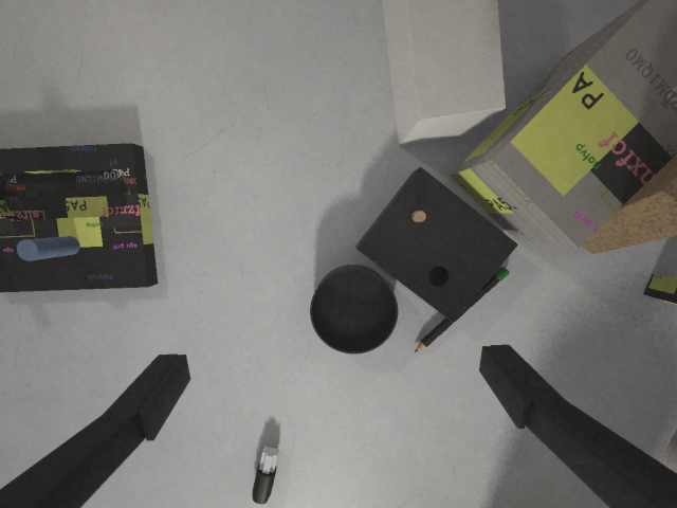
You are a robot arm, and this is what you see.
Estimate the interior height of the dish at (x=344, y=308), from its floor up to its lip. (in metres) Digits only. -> 0.017
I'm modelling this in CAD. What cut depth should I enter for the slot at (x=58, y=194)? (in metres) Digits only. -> 0.009
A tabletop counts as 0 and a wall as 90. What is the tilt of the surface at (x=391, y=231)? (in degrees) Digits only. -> 0
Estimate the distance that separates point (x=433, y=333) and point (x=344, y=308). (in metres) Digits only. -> 0.067
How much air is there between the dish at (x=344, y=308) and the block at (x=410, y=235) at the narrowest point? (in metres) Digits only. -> 0.005
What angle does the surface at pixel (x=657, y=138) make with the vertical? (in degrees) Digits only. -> 90
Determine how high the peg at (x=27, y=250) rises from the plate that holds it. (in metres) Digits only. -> 0.031
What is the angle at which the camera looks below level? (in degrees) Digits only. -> 83
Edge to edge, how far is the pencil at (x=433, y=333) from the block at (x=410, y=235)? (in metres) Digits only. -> 0.003
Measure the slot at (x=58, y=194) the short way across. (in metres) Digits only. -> 0.032
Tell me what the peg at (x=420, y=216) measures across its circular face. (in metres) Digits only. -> 0.007
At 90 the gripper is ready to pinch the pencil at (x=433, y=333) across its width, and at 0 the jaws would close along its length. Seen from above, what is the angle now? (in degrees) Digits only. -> 43
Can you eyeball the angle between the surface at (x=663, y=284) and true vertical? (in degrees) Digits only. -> 0
